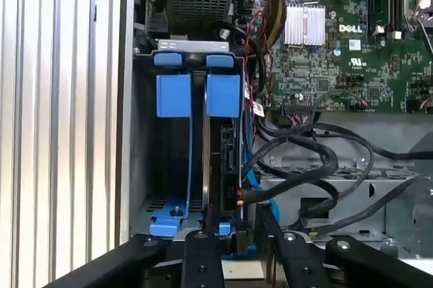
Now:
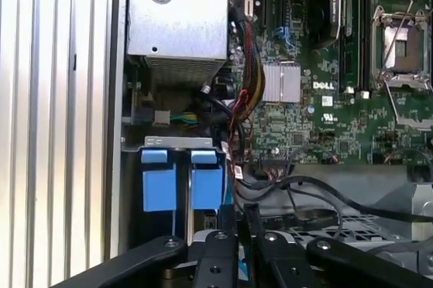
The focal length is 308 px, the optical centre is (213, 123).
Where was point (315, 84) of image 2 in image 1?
[341, 26]
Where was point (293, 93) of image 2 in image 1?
[318, 36]
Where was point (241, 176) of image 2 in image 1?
[261, 115]
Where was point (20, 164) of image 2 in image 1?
[43, 110]
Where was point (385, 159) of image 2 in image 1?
[420, 105]
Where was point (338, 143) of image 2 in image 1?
[367, 89]
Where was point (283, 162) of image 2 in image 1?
[307, 108]
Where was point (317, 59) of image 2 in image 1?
[343, 1]
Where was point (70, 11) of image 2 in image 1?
out of view
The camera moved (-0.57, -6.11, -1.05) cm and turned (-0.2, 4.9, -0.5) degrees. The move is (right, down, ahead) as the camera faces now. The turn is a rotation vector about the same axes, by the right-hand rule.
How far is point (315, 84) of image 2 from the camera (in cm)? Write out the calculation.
Match in image 1: (341, 26)
Lens distortion: small
Without the rotation = (341, 26) rotated by (0.2, -4.9, 0.5) degrees = (312, 29)
Disparity in y = 29 - 84 = -55 px
Pixels from centre = 29 - 123 = -94 px
Depth = (focal length * move down - pixels from centre * move ahead) / disparity = (308 * (-6.11) - (-94) * (-1.05)) / (-55) = (-1881.88 - 98.7) / (-55) = -1980.58 / (-55) = 36.0 cm
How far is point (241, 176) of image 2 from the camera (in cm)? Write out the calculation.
Match in image 1: (261, 115)
Lens distortion: small
Without the rotation = (261, 115) rotated by (0.2, -4.9, 0.5) degrees = (234, 114)
Disparity in y = 114 - 176 = -62 px
Pixels from centre = 114 - 123 = -9 px
Depth = (focal length * move down - pixels from centre * move ahead) / disparity = (308 * (-6.11) - (-9) * (-1.05)) / (-62) = (-1881.88 - 9.45) / (-62) = -1891.33 / (-62) = 30.5 cm
